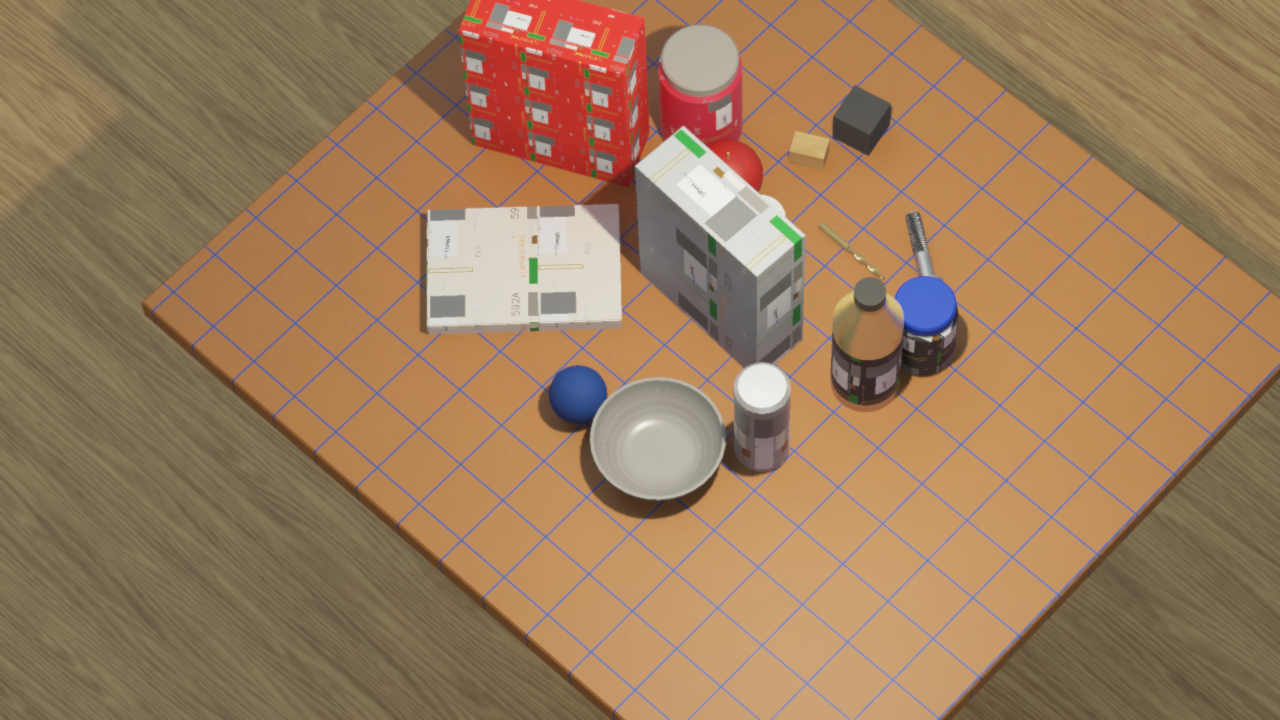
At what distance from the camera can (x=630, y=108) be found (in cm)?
381.7

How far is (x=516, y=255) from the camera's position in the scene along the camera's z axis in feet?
12.709

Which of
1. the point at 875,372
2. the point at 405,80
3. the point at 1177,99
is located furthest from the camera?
the point at 1177,99

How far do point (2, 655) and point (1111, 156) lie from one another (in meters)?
1.455

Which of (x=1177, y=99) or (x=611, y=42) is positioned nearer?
(x=611, y=42)

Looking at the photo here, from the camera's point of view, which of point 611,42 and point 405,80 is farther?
point 405,80

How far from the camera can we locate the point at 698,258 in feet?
12.219

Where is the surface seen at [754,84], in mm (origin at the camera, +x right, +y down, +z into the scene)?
(115, -278, 3976)

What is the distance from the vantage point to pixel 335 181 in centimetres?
393.7

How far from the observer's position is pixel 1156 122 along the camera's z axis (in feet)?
15.794

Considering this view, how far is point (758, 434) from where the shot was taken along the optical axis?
3.703 meters

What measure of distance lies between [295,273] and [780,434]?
52.7 centimetres

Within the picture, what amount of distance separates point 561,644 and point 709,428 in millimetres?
257

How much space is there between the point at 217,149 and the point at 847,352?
1353mm

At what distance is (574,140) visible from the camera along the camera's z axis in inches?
152.58

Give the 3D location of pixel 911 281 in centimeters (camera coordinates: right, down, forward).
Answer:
(25.9, -7.5, 376.1)

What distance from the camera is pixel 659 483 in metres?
3.772
